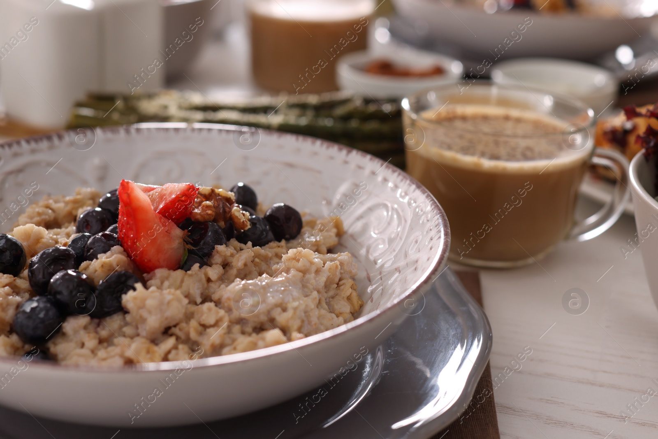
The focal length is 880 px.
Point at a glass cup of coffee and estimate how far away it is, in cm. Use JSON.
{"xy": [508, 168], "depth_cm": 40.2}
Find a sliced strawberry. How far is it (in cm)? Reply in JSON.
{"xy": [147, 231], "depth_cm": 32.8}
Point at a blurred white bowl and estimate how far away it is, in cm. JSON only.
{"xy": [394, 83], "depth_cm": 56.2}
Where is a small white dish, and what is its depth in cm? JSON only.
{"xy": [561, 79], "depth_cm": 59.8}
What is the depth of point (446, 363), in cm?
33.1
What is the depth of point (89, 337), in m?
0.309
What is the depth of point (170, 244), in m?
0.332
